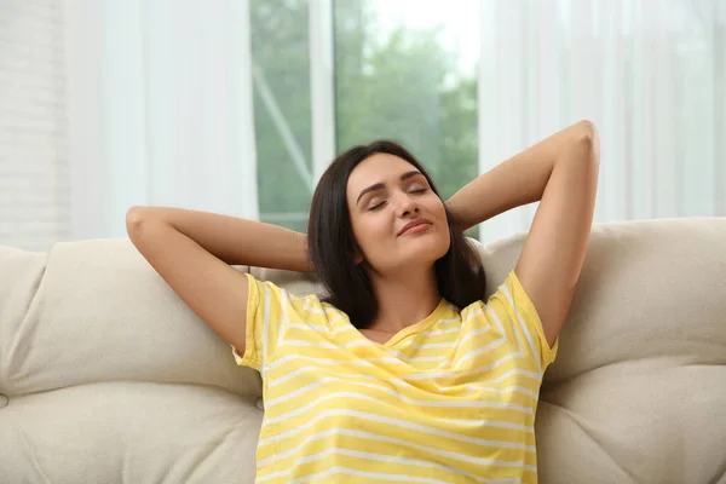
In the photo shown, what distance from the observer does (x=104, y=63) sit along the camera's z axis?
13.8 ft

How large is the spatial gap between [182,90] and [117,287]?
2.79m

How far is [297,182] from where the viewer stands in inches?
176

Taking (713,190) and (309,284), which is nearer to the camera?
(309,284)

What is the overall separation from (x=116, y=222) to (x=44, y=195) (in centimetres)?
40

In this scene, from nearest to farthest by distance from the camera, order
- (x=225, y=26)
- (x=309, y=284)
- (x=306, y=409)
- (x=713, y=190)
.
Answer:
1. (x=306, y=409)
2. (x=309, y=284)
3. (x=713, y=190)
4. (x=225, y=26)

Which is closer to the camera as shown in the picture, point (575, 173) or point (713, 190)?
point (575, 173)

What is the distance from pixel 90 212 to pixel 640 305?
3501mm

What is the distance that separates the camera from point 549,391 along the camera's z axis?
4.72 ft

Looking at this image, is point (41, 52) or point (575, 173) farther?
point (41, 52)

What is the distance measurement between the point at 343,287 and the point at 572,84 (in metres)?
2.30

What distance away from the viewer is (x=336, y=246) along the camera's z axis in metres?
1.44

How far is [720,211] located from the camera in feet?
10.9

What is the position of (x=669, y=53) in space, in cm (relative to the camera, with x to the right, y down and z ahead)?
(127, -78, 331)

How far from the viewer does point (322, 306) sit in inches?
56.4

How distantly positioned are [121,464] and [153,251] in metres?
0.37

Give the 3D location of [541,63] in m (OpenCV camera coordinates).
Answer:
(0.77, -0.77, 3.44)

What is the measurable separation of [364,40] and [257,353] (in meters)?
3.20

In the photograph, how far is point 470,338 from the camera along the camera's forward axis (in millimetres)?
1316

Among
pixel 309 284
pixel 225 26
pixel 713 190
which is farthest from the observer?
pixel 225 26

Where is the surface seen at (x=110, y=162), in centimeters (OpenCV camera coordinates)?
(-133, -42, 423)

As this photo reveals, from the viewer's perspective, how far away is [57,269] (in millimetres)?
1512

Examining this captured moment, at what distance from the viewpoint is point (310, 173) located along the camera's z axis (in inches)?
175
